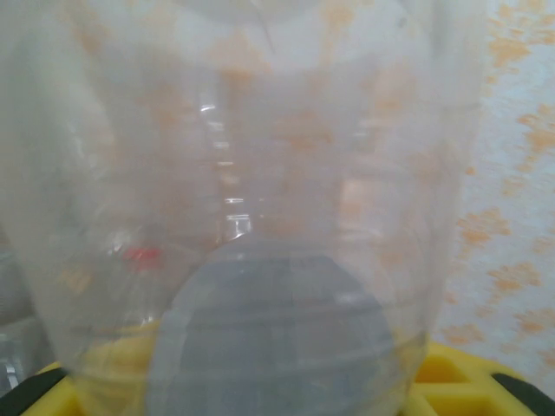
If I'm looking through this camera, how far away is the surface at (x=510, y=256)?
388 mm

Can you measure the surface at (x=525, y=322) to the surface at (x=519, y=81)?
333 mm

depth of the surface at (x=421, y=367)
72 mm

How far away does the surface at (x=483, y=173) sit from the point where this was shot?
334 mm

